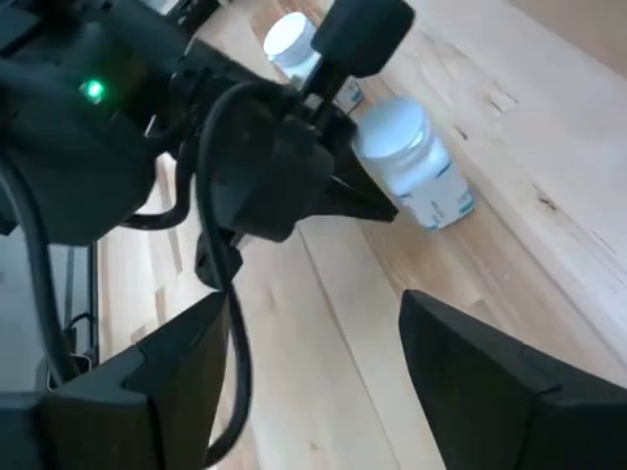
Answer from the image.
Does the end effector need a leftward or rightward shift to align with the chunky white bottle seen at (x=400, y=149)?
Right for the chunky white bottle seen at (x=400, y=149).

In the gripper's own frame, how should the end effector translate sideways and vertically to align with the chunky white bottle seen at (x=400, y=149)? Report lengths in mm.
It's 53 mm right and 23 mm up in the gripper's frame.

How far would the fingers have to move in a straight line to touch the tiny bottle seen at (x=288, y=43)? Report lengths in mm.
265 mm.

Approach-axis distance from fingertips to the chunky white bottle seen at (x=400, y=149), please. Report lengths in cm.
12 cm in the pointing direction.

